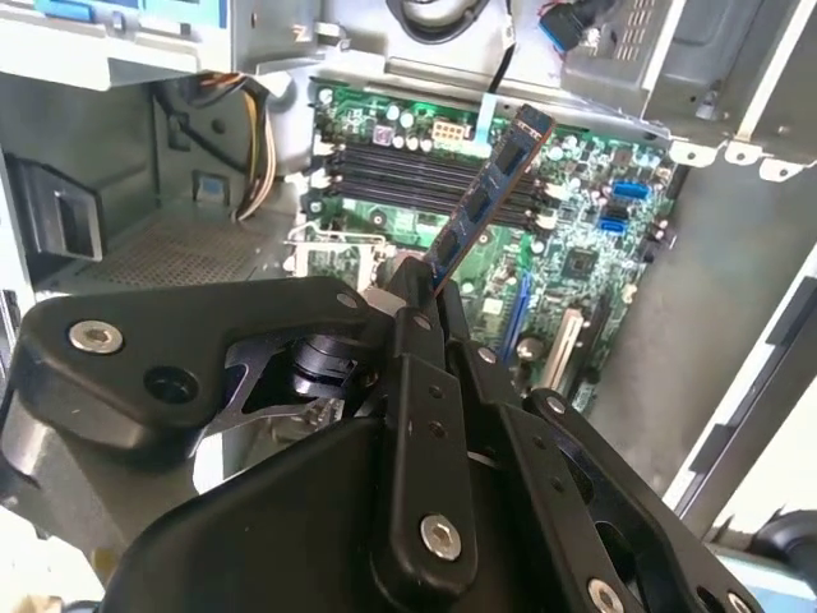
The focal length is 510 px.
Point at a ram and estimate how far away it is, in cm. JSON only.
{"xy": [492, 190], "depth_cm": 13.9}
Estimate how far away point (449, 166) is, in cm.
32.6
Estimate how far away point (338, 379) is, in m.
0.114
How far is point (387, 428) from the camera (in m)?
0.084
